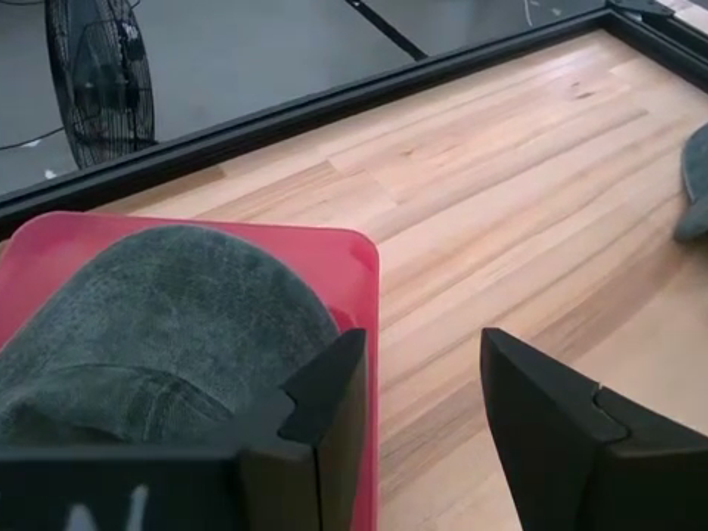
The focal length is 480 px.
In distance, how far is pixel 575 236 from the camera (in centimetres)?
36.4

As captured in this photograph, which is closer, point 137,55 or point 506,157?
point 506,157

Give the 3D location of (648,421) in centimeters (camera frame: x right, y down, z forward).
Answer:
(3.9, 2.1, 6.1)

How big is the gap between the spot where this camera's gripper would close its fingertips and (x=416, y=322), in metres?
0.206

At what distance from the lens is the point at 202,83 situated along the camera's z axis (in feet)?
6.478

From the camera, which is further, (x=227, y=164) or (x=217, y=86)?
(x=217, y=86)

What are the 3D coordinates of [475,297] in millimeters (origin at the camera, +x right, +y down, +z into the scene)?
(85, 22, 326)

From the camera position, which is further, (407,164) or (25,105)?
(25,105)

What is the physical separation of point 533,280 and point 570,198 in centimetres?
10.1

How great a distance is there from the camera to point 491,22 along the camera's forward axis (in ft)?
8.056

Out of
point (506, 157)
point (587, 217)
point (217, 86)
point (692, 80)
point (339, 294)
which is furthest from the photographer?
point (217, 86)

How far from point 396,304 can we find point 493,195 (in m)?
0.137

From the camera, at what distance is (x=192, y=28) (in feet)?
7.261

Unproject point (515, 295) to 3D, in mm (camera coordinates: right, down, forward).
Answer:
(114, 21, 328)

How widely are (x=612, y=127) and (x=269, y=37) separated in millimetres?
2084

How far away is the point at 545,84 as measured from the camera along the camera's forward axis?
489mm

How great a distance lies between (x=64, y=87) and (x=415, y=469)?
57.70 inches

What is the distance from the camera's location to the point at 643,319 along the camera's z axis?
32.2cm

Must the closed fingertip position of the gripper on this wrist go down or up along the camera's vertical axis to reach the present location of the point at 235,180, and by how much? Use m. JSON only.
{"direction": "up", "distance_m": 0.087}

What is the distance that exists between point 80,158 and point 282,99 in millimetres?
808

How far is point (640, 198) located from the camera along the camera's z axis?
0.395 meters

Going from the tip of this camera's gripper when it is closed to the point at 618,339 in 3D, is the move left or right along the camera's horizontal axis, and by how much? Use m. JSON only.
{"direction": "right", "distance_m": 0.163}

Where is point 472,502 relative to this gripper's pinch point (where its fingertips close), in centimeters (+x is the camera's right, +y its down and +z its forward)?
(4.7, 10.7, 14.1)

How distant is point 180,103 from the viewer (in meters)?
1.887

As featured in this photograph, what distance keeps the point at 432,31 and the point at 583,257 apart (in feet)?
7.643

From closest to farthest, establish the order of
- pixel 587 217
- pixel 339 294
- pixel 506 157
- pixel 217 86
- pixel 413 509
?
1. pixel 413 509
2. pixel 339 294
3. pixel 587 217
4. pixel 506 157
5. pixel 217 86

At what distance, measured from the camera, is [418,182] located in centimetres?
39.0
